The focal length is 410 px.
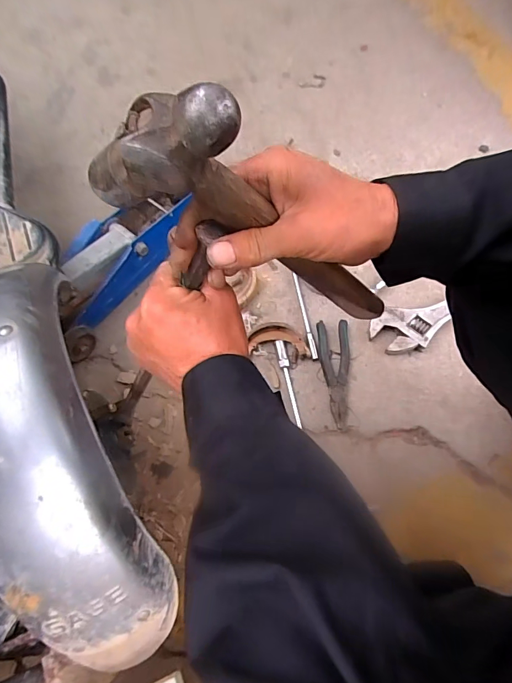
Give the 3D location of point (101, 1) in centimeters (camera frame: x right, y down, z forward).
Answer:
(-42.8, -94.2, 114.1)

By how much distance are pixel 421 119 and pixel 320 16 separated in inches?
17.35

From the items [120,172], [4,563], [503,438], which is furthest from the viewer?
[503,438]

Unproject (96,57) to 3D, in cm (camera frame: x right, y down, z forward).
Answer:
(-41.5, -73.9, 106.9)

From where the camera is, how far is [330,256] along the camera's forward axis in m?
0.26

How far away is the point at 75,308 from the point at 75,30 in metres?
0.93

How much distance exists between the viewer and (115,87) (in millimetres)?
1068

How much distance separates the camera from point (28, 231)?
0.59 metres

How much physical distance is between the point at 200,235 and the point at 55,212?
759mm

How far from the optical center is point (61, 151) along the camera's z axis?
3.183ft

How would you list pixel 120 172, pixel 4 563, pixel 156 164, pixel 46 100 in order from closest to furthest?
pixel 156 164 < pixel 120 172 < pixel 4 563 < pixel 46 100

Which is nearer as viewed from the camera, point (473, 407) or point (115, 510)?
point (115, 510)

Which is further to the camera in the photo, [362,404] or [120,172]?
[362,404]

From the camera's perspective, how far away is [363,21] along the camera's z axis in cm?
106.2

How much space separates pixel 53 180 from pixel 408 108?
2.697 feet

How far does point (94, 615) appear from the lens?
0.975 ft

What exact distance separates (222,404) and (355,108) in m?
0.93

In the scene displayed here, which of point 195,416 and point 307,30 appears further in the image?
point 307,30

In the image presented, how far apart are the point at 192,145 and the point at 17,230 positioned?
512 millimetres

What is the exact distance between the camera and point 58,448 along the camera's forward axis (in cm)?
28.4

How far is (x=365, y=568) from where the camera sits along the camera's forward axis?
0.691ft

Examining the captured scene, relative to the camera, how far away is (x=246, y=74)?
105.0 cm

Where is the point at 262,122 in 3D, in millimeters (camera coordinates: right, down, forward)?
(16, -502, 946)
